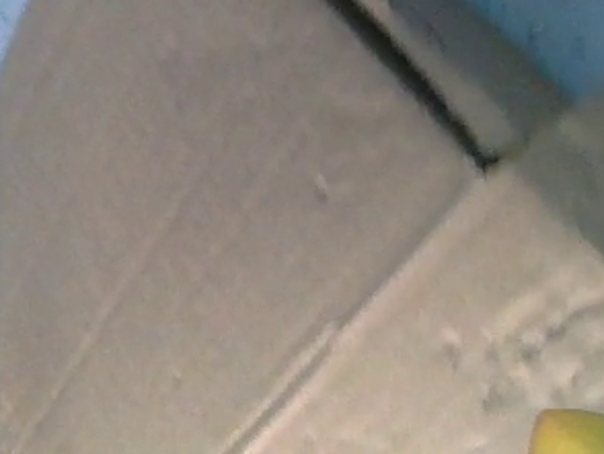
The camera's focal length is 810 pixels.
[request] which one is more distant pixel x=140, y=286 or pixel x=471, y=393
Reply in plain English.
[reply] Between pixel x=471, y=393 and pixel x=140, y=286, the one that lies farther from the camera is pixel x=140, y=286.
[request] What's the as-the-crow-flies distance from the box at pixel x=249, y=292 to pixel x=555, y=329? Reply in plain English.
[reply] Measured point to point, the box at pixel x=249, y=292 and pixel x=555, y=329 are 7.6 cm apart.
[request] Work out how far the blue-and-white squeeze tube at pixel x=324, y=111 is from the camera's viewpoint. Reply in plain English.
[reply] I can't see the blue-and-white squeeze tube here.
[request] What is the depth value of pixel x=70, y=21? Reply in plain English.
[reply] Measured from the camera, pixel x=70, y=21 is 24.7 cm away.
